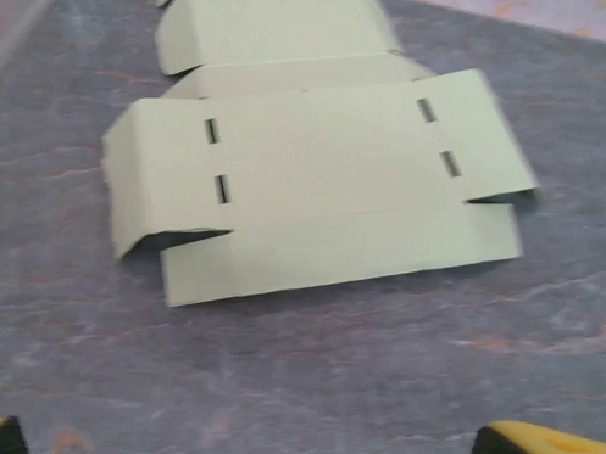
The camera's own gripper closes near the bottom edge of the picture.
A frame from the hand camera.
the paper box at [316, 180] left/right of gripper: right
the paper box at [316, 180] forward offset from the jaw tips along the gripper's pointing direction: 0.216 metres
